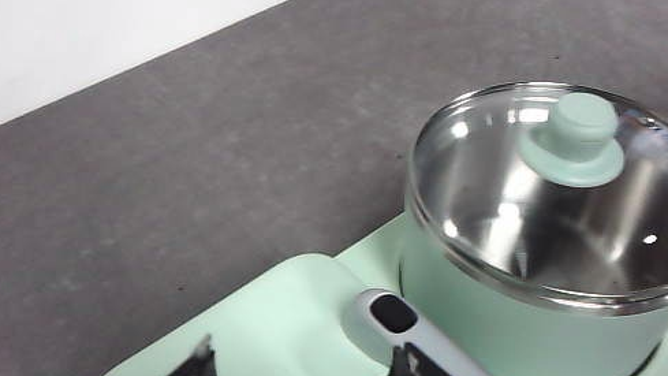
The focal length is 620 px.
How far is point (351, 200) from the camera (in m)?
0.523
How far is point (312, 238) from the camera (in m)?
0.496
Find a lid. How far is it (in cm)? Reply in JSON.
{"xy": [502, 160], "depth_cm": 35.4}
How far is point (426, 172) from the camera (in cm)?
33.7
